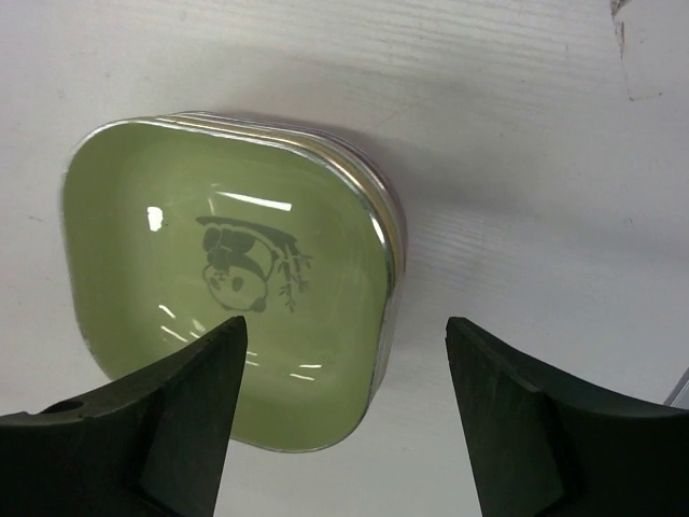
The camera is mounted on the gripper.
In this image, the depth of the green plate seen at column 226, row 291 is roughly 232 mm.
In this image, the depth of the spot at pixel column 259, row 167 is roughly 193 mm.
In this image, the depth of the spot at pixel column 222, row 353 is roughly 121 mm.
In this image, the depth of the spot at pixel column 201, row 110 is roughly 223 mm.
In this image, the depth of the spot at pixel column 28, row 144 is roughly 252 mm.
